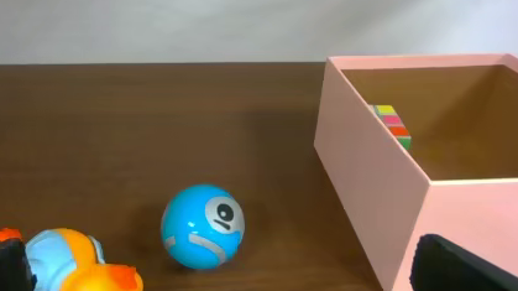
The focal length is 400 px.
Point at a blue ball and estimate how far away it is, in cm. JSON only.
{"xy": [204, 218], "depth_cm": 26.1}
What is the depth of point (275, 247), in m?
0.31
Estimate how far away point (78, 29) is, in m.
0.58
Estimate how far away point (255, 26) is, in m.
0.60
